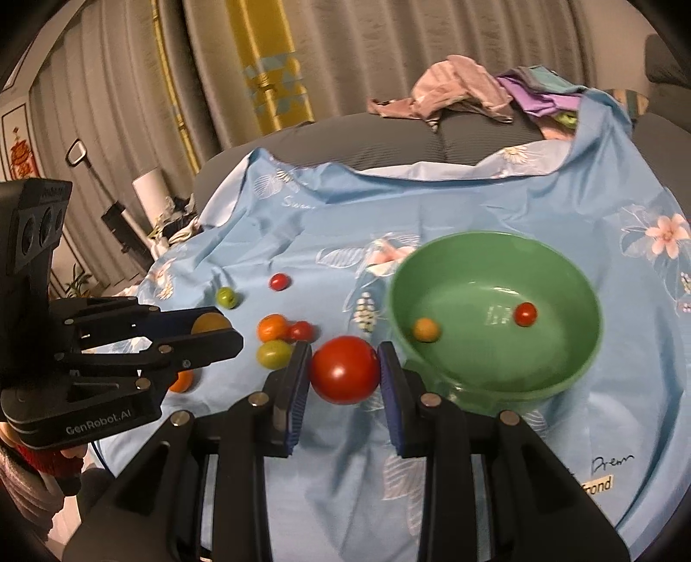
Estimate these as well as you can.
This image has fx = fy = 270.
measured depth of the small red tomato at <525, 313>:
23.7 cm
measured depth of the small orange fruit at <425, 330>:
25.6 cm
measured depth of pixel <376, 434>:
20.1 cm
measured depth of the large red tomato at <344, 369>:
10.3 cm
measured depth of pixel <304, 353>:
10.9 cm
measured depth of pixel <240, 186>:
66.3 cm
